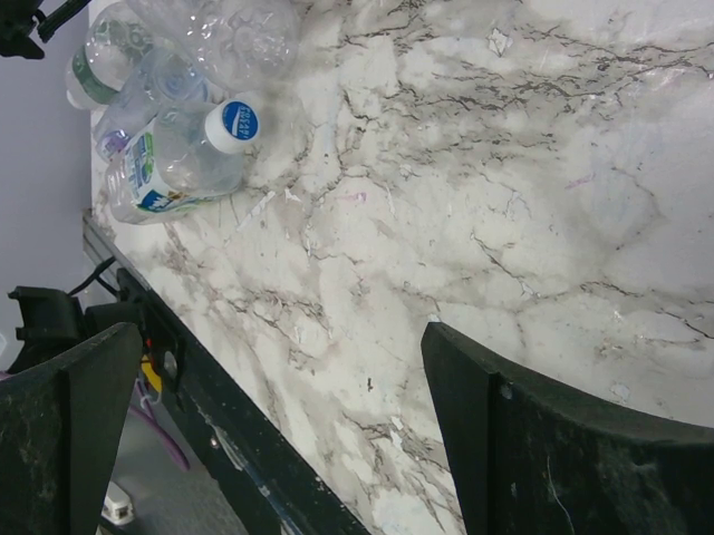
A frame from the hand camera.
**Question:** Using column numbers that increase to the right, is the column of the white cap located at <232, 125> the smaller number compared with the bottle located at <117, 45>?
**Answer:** No

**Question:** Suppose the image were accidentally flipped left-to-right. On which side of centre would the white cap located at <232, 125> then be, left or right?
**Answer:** Right

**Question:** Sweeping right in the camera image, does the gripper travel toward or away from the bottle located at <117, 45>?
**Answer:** Away from

